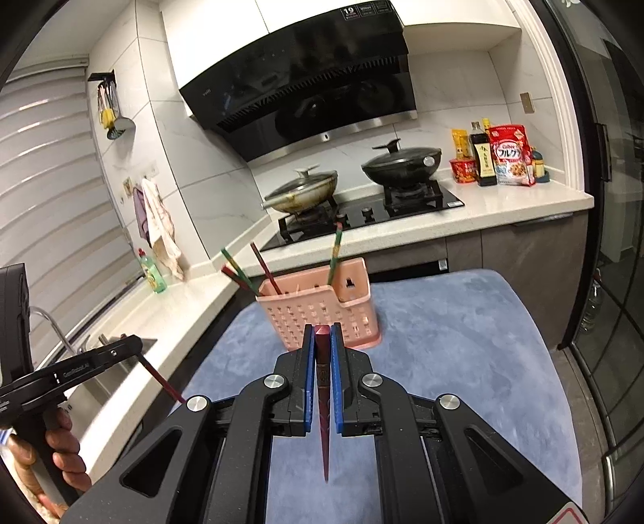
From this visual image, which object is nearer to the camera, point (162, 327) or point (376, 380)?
point (376, 380)

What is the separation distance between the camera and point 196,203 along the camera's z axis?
85.1 cm

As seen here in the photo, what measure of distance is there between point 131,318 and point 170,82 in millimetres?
1031

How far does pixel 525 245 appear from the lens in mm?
614

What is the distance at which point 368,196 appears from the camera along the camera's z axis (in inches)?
46.19

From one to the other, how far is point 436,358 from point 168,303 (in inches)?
34.80

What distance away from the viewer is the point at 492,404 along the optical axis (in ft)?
0.795

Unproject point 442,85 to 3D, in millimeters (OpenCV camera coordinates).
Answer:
(572, -896, 854)

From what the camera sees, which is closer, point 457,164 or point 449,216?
point 449,216

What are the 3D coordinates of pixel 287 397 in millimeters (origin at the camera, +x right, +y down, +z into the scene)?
(-12, 41, 73)

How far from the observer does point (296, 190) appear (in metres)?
0.880

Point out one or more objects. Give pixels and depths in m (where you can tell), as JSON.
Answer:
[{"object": "dark glass door", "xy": [612, 242]}, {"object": "dark red chopstick", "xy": [324, 403]}, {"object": "pink slotted utensil holder", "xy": [322, 310], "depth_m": 0.396}, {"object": "cereal bag", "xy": [511, 155], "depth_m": 0.696}, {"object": "blue fleece mat", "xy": [463, 343], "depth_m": 0.355}]

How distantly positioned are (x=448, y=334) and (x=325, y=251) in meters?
0.463

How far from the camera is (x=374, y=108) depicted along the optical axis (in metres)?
0.915

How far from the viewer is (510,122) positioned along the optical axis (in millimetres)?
839

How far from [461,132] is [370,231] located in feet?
2.504

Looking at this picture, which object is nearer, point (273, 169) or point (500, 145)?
point (500, 145)

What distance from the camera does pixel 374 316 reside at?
410 mm
